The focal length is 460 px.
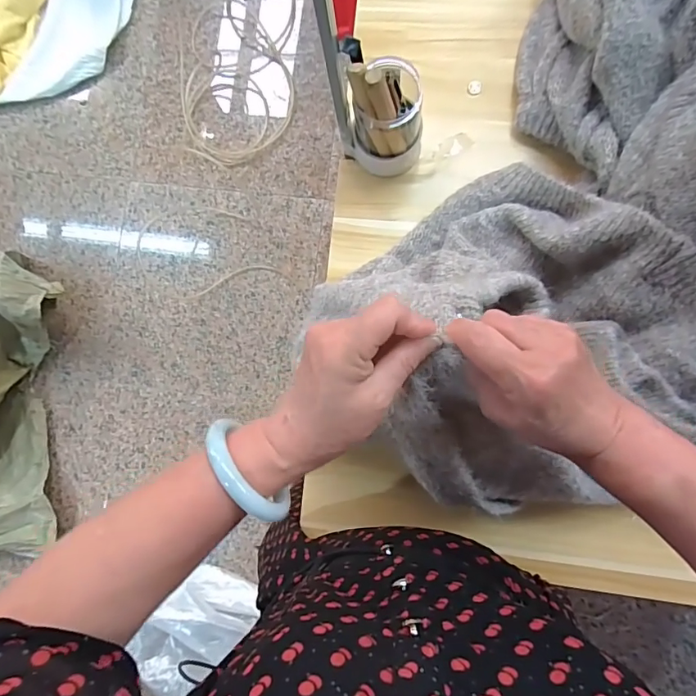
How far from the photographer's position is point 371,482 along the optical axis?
1.818 feet

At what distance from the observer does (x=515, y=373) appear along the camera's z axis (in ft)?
0.807

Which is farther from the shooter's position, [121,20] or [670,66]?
[121,20]

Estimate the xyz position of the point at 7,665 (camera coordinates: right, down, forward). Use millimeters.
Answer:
(-161, 150, 217)

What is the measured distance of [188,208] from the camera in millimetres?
1358

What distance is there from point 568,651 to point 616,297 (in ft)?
1.152

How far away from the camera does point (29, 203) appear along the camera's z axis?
55.45 inches

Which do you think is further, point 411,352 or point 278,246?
point 278,246

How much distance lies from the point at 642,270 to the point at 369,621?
395 mm

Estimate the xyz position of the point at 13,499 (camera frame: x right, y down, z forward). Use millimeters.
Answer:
(-977, 444, 1342)

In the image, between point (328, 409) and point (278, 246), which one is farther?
point (278, 246)

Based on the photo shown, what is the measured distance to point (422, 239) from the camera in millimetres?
555

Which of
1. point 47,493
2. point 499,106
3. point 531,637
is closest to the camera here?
point 531,637

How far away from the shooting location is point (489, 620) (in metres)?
0.268

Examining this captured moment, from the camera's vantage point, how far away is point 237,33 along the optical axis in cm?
135.4

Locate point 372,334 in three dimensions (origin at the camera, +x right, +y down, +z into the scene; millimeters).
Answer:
(13, -7, 241)

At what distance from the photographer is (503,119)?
1.868 ft

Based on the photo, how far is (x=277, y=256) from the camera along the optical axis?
1320 mm

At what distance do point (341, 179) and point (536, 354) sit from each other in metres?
0.416

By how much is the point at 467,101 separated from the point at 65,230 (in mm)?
1286

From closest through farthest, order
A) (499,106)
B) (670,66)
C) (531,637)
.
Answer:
(531,637), (670,66), (499,106)

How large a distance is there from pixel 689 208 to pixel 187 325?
3.983 feet

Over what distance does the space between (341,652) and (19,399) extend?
148.1cm
